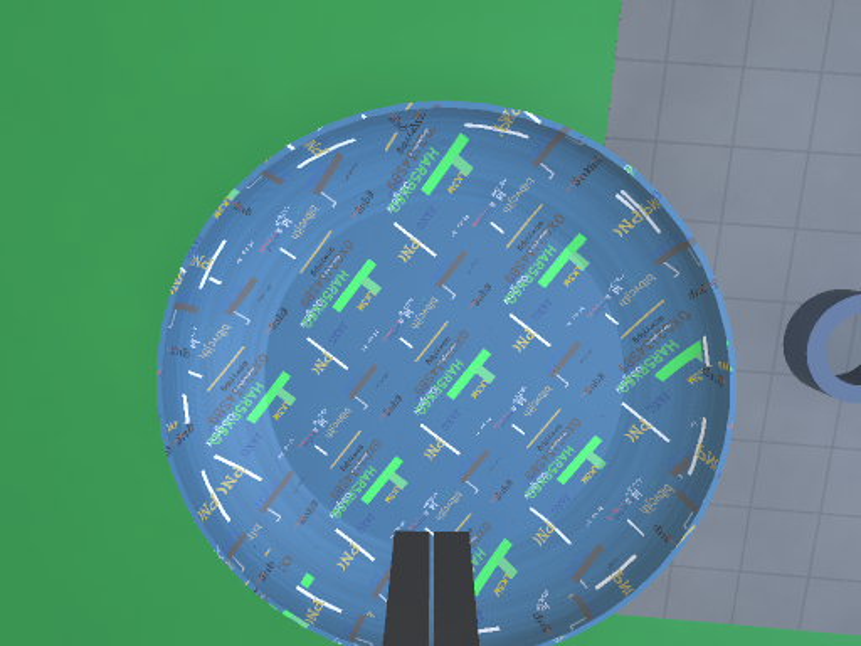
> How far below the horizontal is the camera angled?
81°.
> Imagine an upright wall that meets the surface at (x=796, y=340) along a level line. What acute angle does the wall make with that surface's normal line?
90°.
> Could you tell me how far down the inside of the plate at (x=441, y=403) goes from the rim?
0.031 metres.
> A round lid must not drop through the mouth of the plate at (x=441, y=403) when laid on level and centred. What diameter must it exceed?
0.238 metres.
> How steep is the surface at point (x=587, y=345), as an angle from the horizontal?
0°.
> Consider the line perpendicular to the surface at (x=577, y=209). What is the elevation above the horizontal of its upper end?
60°.
